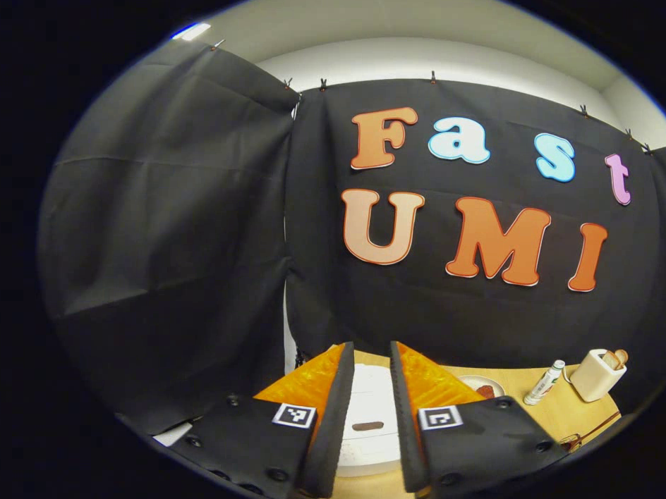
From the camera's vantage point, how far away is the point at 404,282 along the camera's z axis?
0.79 m

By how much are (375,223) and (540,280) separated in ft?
2.19

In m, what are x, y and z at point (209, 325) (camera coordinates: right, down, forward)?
(-0.453, 0.293, 0.671)

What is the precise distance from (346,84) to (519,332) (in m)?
1.43

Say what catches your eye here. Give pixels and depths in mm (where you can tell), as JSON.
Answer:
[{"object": "small plate", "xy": [482, 385], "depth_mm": 476}, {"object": "white rice cooker", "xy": [367, 409]}, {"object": "table", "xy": [560, 411]}, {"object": "white toaster", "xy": [597, 373]}, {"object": "leaning white bottle", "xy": [544, 383]}]

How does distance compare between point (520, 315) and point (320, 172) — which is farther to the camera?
point (320, 172)

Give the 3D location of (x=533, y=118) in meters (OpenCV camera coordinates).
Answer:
(0.727, -0.599, 0.449)

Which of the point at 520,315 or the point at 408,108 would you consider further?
the point at 408,108

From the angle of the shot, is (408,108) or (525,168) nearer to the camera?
(525,168)

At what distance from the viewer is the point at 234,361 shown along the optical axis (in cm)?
76.3

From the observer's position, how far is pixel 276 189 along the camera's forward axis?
91.0 cm

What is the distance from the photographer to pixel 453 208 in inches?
26.14

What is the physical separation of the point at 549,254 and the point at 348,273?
2.606 feet

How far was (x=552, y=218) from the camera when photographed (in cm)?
48.8

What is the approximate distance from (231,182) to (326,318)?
2.563ft

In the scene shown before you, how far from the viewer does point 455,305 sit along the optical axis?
70.0 cm

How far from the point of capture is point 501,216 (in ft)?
1.92

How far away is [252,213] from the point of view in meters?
0.82
